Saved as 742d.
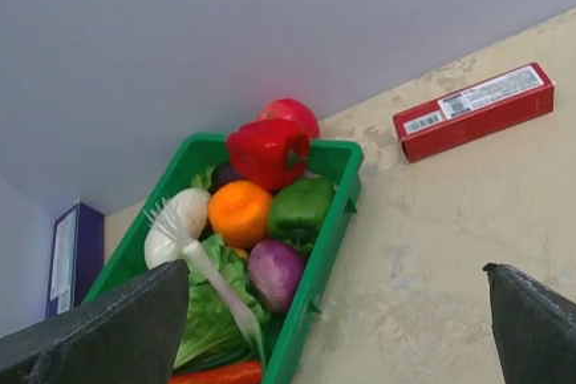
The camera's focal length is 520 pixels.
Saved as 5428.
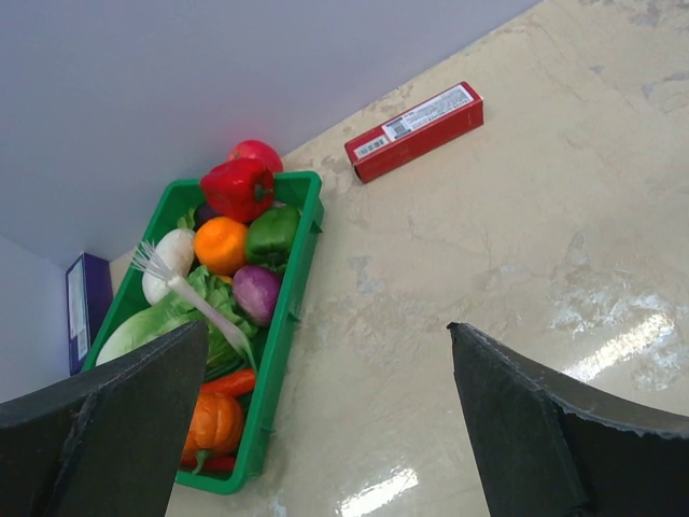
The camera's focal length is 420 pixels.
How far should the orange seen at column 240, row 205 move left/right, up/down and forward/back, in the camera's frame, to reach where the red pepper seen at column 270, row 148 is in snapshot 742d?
3.7 cm to the right, then 6.1 cm up, then 2.4 cm back
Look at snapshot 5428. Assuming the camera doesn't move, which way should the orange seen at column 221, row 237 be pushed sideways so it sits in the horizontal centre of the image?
right
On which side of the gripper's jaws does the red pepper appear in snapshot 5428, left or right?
left
